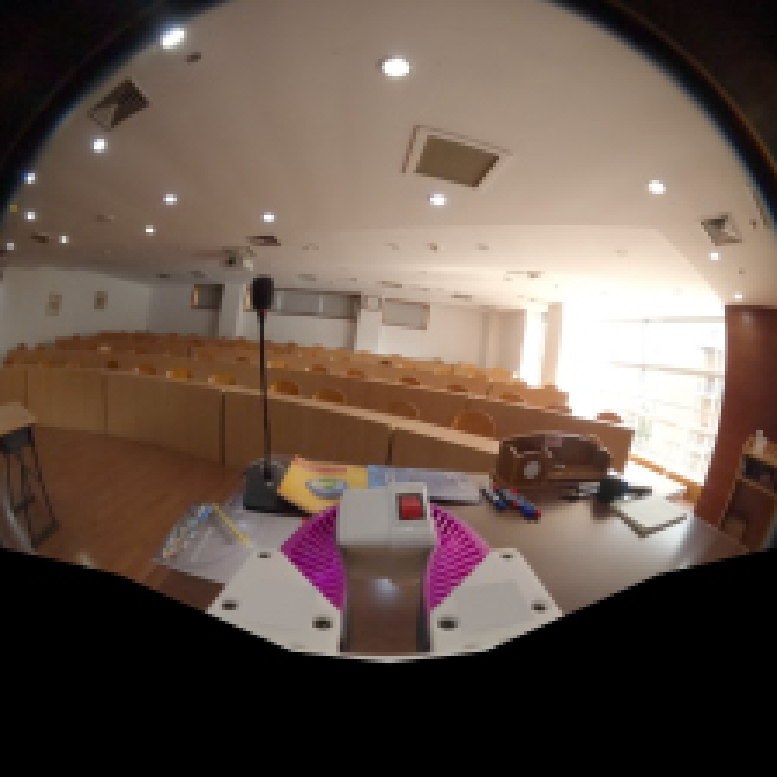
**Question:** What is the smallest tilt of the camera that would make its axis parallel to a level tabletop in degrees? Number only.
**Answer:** 8

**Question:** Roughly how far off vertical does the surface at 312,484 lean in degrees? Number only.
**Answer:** 81

